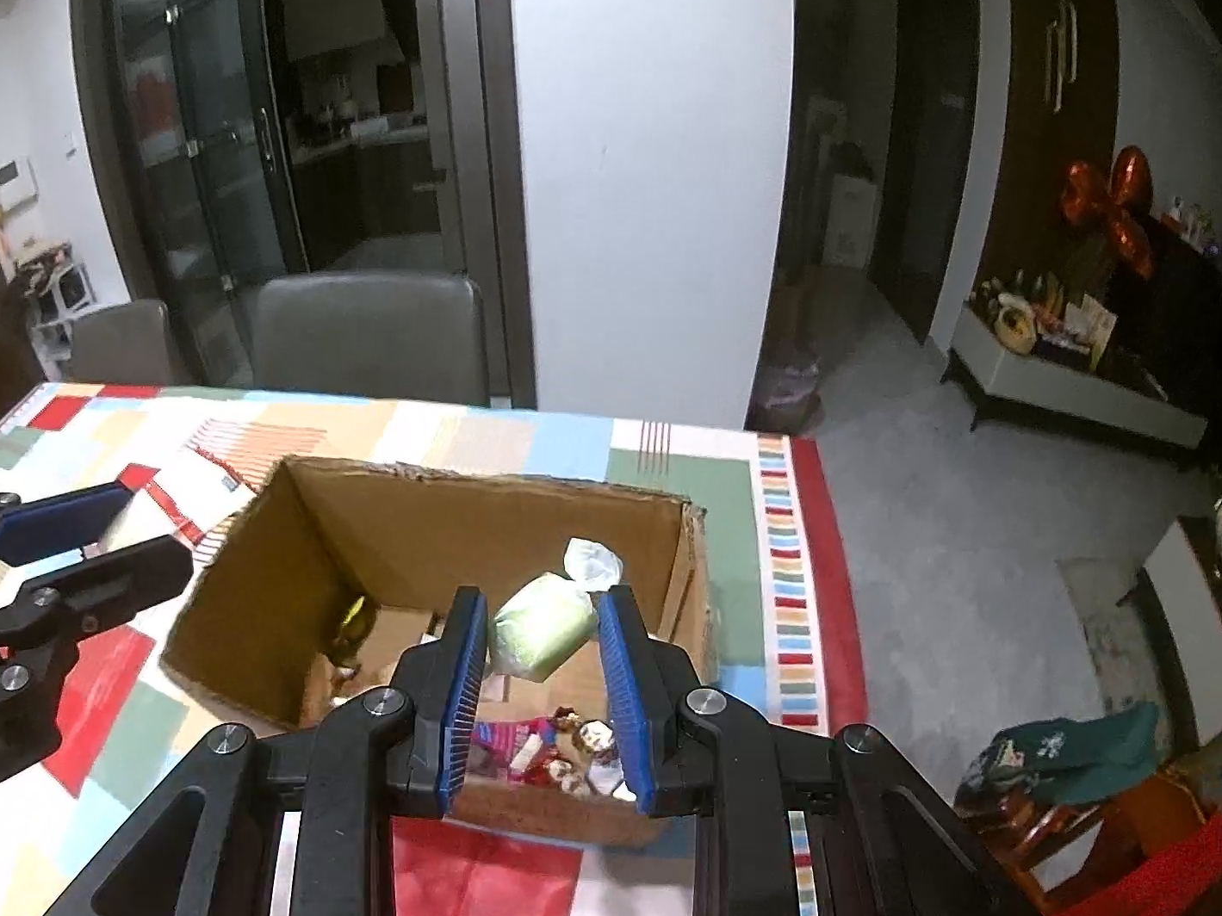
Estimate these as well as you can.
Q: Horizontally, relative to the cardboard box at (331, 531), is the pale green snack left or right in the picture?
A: Right
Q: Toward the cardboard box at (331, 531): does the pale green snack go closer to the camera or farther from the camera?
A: Farther
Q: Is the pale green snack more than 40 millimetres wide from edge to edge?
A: No
